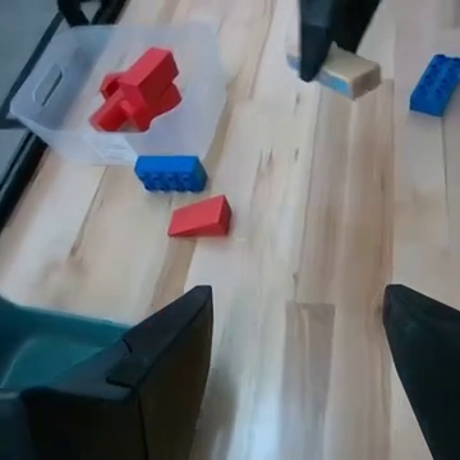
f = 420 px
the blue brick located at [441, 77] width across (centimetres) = 3.3
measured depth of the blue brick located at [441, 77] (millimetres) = 405
